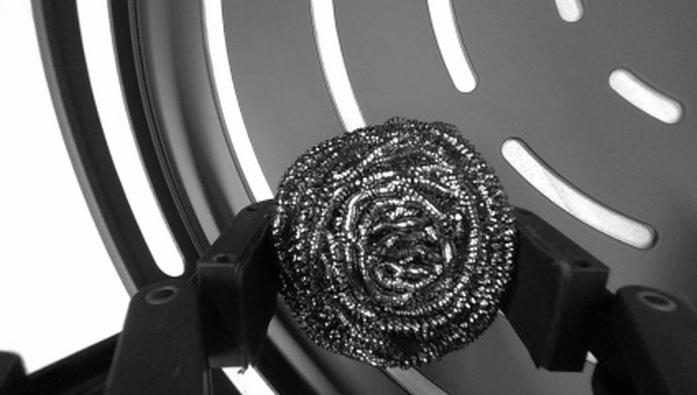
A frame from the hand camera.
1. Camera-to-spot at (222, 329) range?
3 in.
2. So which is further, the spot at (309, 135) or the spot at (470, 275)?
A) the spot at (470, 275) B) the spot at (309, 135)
B
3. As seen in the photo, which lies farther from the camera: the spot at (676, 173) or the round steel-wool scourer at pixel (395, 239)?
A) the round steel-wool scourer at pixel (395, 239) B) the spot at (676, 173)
B
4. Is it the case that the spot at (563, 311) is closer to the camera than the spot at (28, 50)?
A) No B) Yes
B
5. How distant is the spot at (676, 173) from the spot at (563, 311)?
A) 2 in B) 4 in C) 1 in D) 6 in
B
